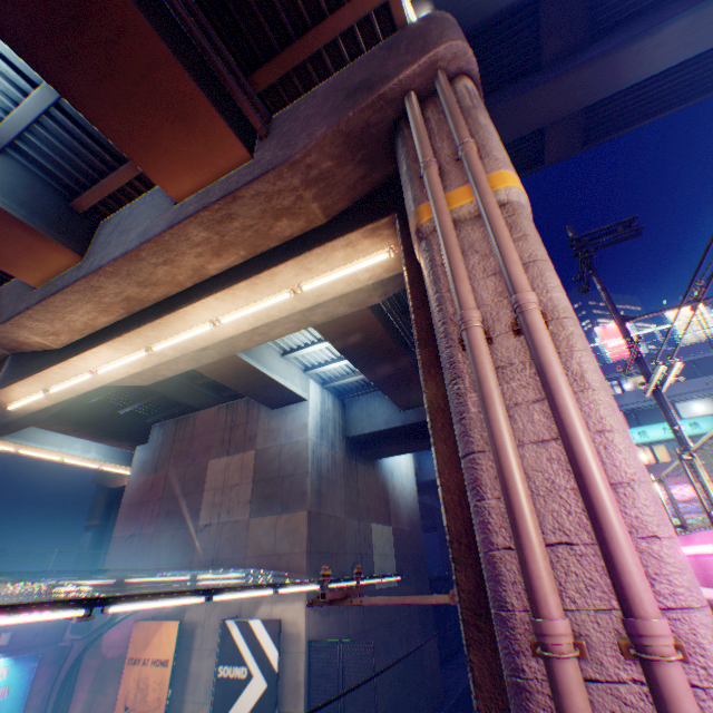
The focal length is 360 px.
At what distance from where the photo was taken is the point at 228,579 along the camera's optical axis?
1188 cm

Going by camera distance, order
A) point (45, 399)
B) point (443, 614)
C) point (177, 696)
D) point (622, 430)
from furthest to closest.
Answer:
1. point (443, 614)
2. point (177, 696)
3. point (45, 399)
4. point (622, 430)

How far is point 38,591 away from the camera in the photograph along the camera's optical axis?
649cm

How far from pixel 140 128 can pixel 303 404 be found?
12397 millimetres

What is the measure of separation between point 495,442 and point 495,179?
348 centimetres

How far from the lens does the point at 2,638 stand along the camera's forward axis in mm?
13891

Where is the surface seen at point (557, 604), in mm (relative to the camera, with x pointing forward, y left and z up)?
(2375, -1340, -1651)

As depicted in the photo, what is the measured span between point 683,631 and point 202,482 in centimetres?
1880

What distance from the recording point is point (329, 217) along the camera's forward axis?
7.39 m

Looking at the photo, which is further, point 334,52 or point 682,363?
point 682,363

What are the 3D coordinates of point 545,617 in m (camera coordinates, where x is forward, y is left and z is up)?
(2.34, -1.24, -1.71)

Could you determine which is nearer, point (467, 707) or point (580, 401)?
point (580, 401)

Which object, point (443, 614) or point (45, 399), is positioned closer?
point (45, 399)

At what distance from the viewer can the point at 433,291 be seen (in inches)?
175

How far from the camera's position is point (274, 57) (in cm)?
707

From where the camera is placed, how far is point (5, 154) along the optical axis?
26.4 feet

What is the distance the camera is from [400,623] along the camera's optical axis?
1912cm

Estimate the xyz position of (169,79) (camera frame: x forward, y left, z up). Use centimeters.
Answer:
(589, 308, 457)

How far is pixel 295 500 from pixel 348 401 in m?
6.77

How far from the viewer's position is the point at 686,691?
1.97 meters

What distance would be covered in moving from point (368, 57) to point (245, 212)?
12.1 ft

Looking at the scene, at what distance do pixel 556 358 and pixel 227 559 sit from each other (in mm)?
16439

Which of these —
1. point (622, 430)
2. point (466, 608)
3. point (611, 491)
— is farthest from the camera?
point (466, 608)
